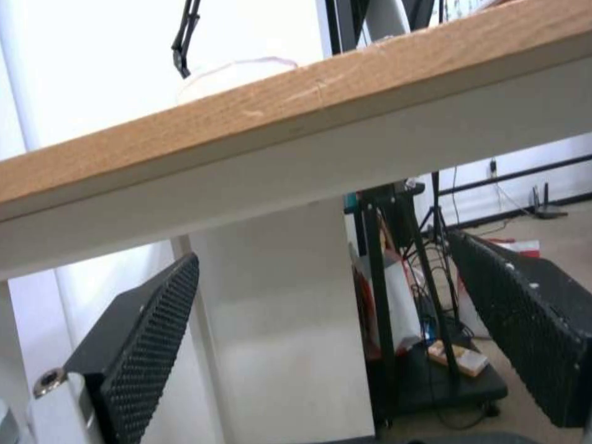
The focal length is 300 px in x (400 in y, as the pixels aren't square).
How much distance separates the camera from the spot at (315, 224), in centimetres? Around 87.8 centimetres.
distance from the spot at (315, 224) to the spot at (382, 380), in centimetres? Around 54.8 centimetres, point to point.
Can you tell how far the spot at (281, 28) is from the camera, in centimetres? Estimated at 83.2 centimetres.
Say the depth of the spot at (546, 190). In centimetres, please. About 272.8 centimetres from the camera.
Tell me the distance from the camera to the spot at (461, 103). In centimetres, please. It's roughly 23.0 centimetres from the lens.
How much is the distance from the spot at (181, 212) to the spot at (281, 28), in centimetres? 65.7 centimetres or so.
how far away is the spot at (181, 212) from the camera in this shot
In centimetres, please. The camera is 30.7 centimetres from the spot at (181, 212).
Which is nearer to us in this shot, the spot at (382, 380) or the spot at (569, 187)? It's the spot at (382, 380).
